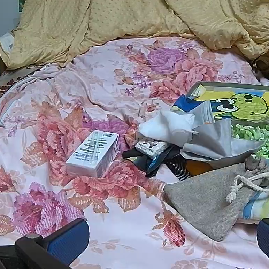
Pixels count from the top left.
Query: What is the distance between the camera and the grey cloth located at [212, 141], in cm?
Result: Its depth is about 36.4 centimeters.
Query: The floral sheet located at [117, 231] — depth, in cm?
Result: Its depth is about 29.7 centimeters.
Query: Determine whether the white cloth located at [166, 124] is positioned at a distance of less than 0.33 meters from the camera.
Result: No.
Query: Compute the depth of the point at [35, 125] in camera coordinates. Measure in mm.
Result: Roughly 420 millimeters from the viewpoint.
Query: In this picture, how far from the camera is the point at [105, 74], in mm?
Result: It's 811 millimeters away.
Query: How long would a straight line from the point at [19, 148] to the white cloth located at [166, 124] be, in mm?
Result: 243 millimeters or so.
